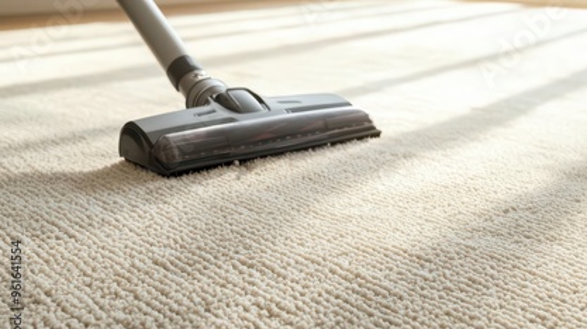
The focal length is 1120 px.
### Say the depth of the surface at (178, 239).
96.5cm

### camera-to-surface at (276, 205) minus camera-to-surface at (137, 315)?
19.0cm

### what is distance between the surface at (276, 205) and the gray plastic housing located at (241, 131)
13.2cm

